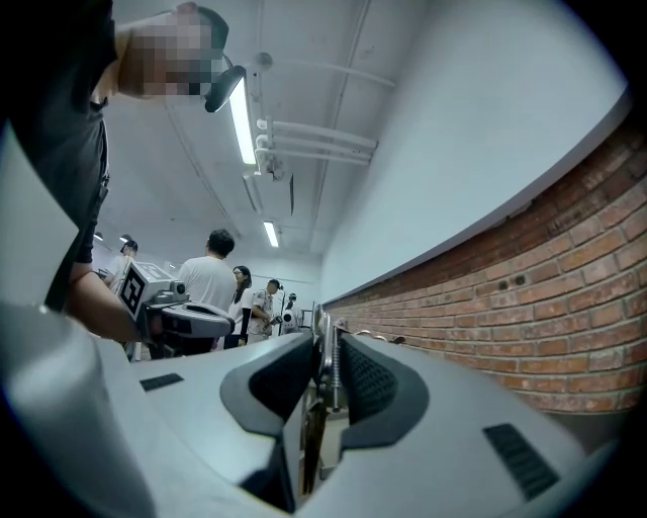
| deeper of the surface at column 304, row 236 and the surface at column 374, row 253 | the surface at column 304, row 236 |
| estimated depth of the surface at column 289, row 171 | 2.02 m |
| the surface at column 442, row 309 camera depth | 0.64 m |
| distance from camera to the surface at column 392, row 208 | 1.02 m |
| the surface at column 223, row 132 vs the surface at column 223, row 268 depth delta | 0.67 m |
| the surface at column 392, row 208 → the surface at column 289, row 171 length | 1.69 m |
